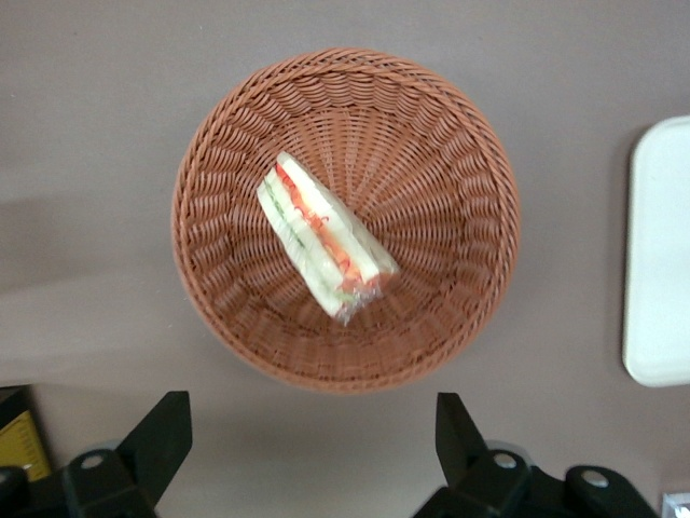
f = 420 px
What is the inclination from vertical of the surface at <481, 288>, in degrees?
26
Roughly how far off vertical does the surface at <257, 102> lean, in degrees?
28
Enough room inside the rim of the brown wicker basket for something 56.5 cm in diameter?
No.
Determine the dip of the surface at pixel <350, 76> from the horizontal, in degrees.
68
